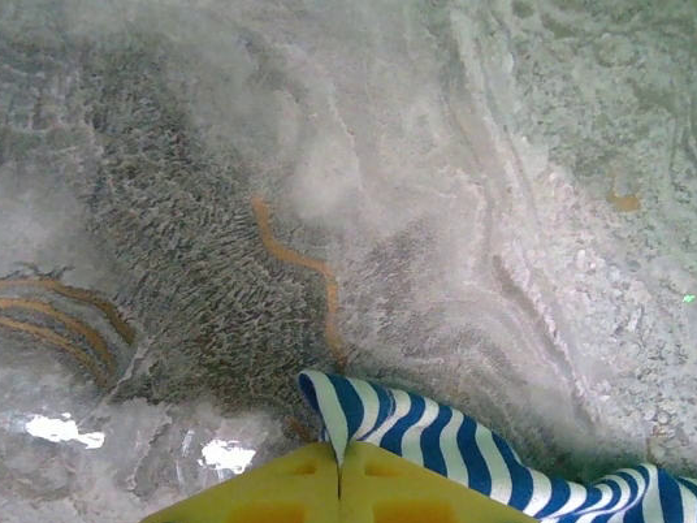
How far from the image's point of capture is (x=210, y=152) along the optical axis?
85 millimetres

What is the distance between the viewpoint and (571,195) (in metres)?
0.107

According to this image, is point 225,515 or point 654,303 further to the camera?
point 654,303

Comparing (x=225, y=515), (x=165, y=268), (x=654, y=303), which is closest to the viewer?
(x=225, y=515)

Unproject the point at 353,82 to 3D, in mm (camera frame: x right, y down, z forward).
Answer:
(1, -31, 89)

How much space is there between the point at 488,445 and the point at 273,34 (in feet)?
0.319

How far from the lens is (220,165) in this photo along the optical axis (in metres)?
0.086

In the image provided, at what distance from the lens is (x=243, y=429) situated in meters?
0.101

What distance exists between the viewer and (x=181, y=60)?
0.080 m

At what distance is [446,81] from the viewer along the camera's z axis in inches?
3.66

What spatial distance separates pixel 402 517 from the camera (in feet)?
0.228

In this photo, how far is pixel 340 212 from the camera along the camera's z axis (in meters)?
0.094

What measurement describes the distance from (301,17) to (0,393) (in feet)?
0.269

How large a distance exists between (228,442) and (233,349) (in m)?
0.021

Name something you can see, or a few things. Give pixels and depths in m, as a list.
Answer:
- striped fabric (457, 444): 0.113 m

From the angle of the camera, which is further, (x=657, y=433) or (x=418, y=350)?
(x=657, y=433)

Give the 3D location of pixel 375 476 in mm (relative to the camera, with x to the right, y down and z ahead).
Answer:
(4, 32, 75)

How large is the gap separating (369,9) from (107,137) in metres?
0.048
